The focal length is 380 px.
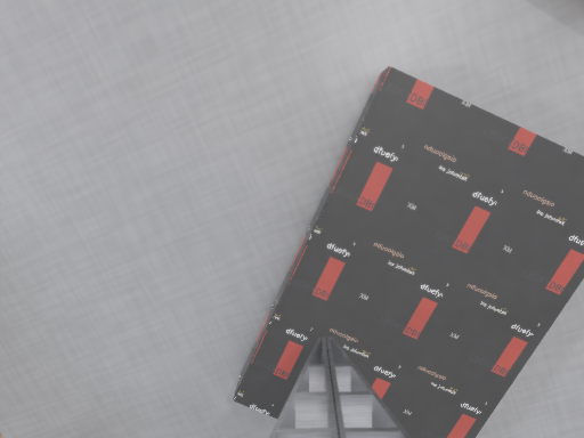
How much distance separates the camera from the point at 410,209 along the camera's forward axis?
188mm

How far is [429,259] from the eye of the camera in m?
0.194

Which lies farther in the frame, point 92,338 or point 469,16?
point 92,338

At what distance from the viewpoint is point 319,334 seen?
207mm

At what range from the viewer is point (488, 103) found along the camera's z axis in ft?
0.647

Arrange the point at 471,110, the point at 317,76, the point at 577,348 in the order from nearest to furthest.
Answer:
the point at 471,110, the point at 317,76, the point at 577,348

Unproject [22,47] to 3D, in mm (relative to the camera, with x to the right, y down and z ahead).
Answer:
(-144, -92, 203)

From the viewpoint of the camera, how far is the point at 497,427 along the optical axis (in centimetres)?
24.2

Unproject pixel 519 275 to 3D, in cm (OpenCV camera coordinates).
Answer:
(11.6, 2.9, 19.3)

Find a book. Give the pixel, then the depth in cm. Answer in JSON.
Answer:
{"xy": [429, 260], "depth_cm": 19.4}

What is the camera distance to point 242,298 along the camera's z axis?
0.230 meters

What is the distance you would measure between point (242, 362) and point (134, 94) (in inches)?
6.73

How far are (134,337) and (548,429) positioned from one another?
10.58 inches

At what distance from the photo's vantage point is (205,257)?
8.86 inches

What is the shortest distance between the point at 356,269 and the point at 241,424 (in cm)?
14.0

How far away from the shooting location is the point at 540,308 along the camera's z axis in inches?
7.74

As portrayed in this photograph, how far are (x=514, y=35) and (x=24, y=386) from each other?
1.179ft

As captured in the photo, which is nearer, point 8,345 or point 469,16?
point 469,16
